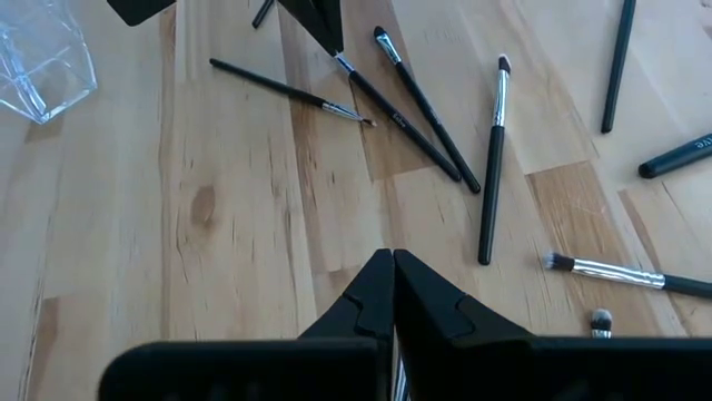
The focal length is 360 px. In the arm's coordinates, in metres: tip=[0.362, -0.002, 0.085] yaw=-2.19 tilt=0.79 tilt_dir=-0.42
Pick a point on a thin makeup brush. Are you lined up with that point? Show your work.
Thin makeup brush: at (278, 87)
Going straight down, the gripper lands at: (416, 302)
Offset right in the picture ≈ -0.088 m
Offset up in the picture ≈ 0.148 m
Picture right, in the arm's axes = (cos(yaw), sin(yaw)) = (cos(-2.19), sin(-2.19)) = (-0.580, -0.814)
Picture up, in the arm's axes = (-sin(yaw), cos(yaw)) = (0.814, -0.580)
Move = offset right × picture right + offset up × picture up = -0.088 × (-0.580, -0.814) + 0.148 × (0.814, -0.580) = (0.172, -0.014) m
New position = tip + move = (0.362, -0.002) + (0.172, -0.014) = (0.534, -0.016) m
Length of the move = √(0.172² + (-0.014)²) = 0.173 m
Lined up (within 0.02 m)? 0.173 ≥ 0.02, so no
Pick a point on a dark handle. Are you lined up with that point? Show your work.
Dark handle: at (416, 137)
Going straight down, the gripper lands at: (416, 302)
Offset right in the picture ≈ 0.005 m
Offset up in the picture ≈ 0.098 m
Picture right, in the arm's axes = (cos(yaw), sin(yaw)) = (cos(-2.19), sin(-2.19)) = (-0.580, -0.814)
Picture up, in the arm's axes = (-sin(yaw), cos(yaw)) = (0.814, -0.580)
Move = offset right × picture right + offset up × picture up = 0.005 × (-0.580, -0.814) + 0.098 × (0.814, -0.580) = (0.077, -0.061) m
New position = tip + move = (0.362, -0.002) + (0.077, -0.061) = (0.439, -0.063) m
Length of the move = √(0.077² + (-0.061)²) = 0.098 m
Lined up (within 0.02 m)? 0.098 ≥ 0.02, so no
